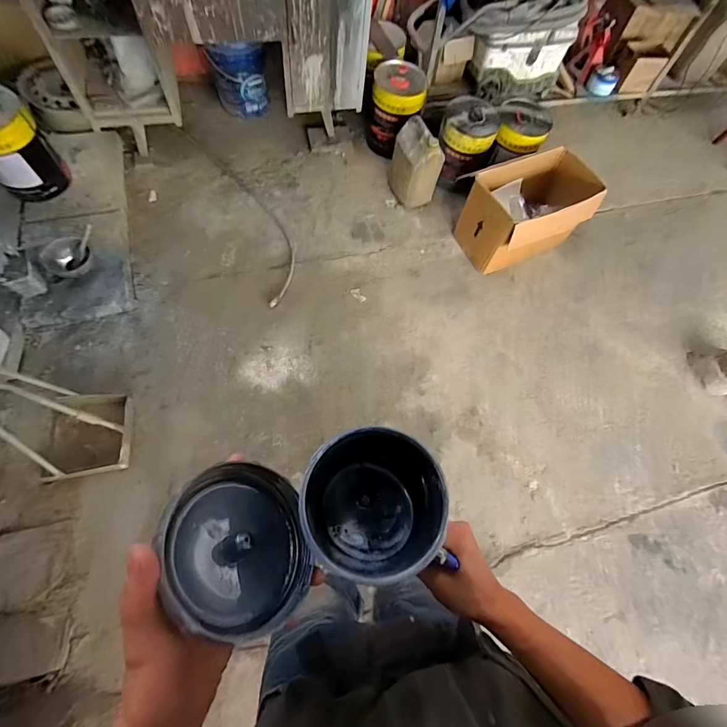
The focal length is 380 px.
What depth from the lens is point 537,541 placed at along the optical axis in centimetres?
133.1

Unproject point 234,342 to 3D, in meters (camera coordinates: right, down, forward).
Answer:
(-0.533, -0.088, 1.583)

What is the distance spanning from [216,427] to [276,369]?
0.32m

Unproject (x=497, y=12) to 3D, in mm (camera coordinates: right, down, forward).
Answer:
(570, -1487, 1625)

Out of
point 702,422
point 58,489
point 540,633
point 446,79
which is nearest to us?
point 540,633

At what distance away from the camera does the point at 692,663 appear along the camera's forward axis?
121.4cm

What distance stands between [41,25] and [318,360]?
1444 millimetres

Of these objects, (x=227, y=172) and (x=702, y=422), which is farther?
(x=227, y=172)

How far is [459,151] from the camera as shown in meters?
1.70

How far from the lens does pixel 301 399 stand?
1.50 metres

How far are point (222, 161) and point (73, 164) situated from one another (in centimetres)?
64.1

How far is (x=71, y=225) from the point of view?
64.61 inches

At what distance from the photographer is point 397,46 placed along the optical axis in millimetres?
1818

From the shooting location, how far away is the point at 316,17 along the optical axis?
4.783 ft

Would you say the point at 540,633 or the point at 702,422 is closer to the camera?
the point at 540,633

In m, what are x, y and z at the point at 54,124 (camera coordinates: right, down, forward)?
(-1.361, -1.053, 1.689)

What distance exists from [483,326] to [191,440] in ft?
4.14

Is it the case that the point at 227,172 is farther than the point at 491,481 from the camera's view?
Yes

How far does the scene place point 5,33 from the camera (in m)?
1.63

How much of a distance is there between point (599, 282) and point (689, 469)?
85.8 centimetres

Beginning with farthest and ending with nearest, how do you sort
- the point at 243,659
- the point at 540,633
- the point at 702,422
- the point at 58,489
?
the point at 702,422, the point at 58,489, the point at 243,659, the point at 540,633

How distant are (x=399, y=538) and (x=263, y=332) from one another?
1.39 metres

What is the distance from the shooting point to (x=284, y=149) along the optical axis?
1.94 m
